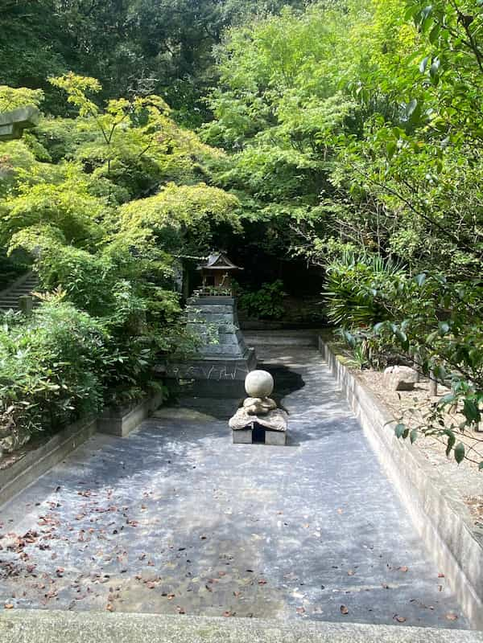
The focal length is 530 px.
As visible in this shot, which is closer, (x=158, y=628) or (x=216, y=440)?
(x=158, y=628)

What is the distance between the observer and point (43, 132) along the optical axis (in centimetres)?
1222

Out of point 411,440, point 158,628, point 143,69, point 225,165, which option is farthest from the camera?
point 143,69

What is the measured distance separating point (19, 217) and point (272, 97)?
9133 millimetres

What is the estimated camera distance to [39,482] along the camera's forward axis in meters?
5.36

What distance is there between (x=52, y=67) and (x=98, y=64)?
297 cm

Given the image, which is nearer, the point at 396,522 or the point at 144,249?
the point at 396,522

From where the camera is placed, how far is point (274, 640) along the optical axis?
142cm

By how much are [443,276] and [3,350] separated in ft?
16.0

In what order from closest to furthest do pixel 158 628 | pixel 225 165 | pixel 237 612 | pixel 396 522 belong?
pixel 158 628 → pixel 237 612 → pixel 396 522 → pixel 225 165

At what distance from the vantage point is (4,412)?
548 centimetres

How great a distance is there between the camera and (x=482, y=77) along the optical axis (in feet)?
10.3

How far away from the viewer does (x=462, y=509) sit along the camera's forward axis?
376 cm

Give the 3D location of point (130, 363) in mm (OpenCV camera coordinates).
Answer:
(-1705, 646, 8094)

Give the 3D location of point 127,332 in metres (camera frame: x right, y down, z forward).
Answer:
(-1.81, 0.17, 8.41)

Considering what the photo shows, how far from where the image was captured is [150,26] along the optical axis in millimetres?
21141

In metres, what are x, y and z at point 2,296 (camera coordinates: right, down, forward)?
(-6.93, -0.71, 15.36)

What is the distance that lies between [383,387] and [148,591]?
20.2ft

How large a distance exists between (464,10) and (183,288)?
1283 cm

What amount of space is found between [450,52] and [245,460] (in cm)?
516

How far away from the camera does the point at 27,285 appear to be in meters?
16.5

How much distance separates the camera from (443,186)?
5297mm

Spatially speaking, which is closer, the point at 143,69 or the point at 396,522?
the point at 396,522
